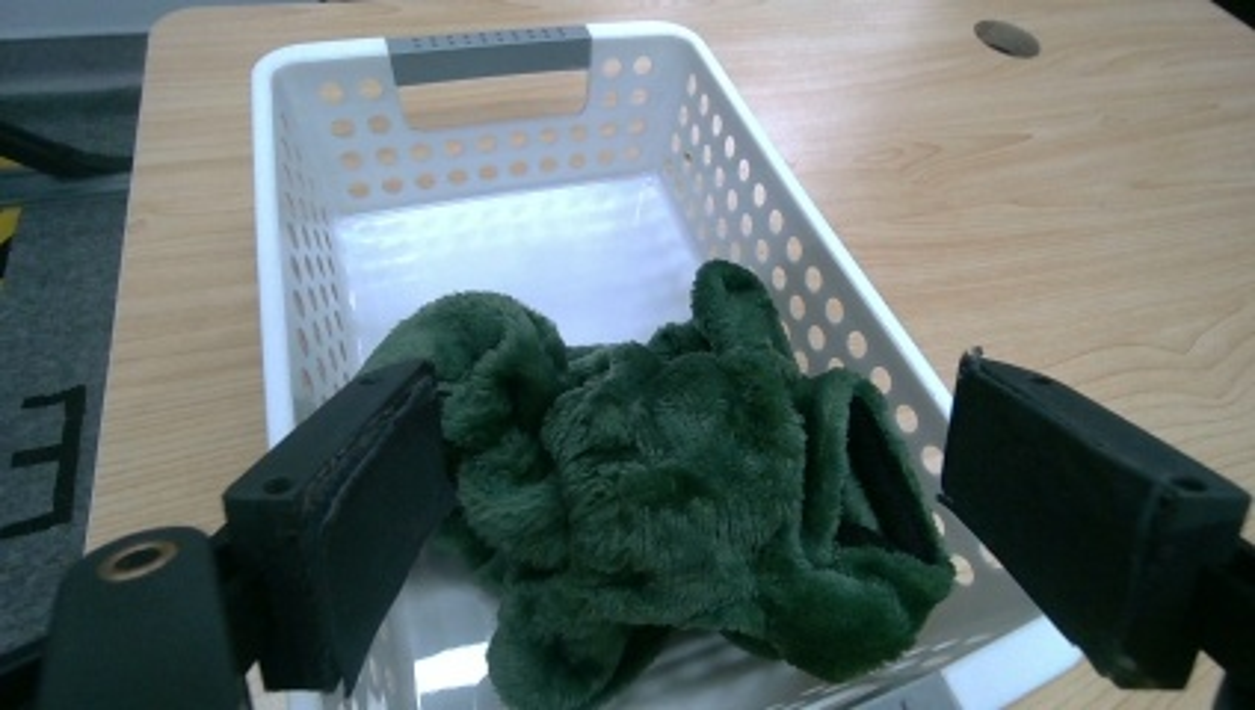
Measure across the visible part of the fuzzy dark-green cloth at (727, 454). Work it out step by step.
Physical size ≈ 12.3 cm
Opposite edges: (469, 560), (878, 393)
Size in the image = √((878 − 469)² + (560 − 393)²) = 442 px
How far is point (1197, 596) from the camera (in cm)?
6.5
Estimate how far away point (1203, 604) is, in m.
0.065
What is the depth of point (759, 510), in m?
0.144
